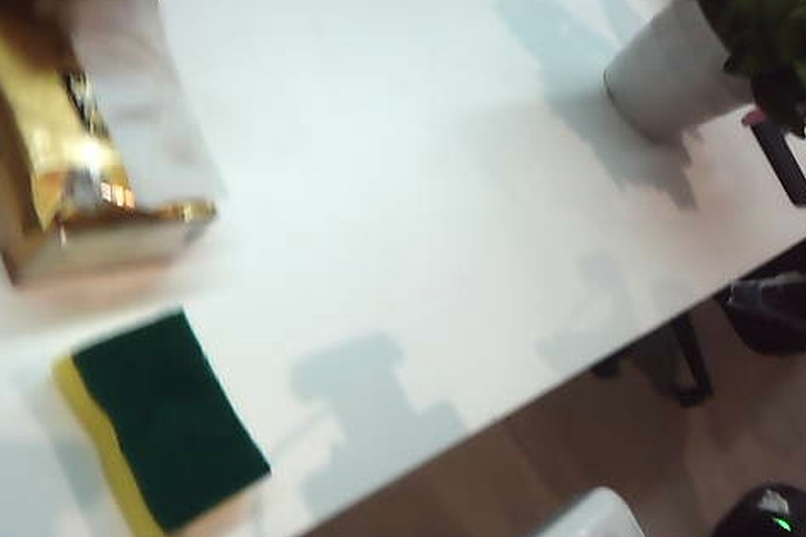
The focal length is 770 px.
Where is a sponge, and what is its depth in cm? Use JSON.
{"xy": [165, 423], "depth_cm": 37.8}
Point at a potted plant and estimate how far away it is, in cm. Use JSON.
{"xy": [669, 62], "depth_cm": 86.4}
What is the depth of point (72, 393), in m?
0.38
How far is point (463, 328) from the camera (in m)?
0.59
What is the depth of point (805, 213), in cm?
118.6
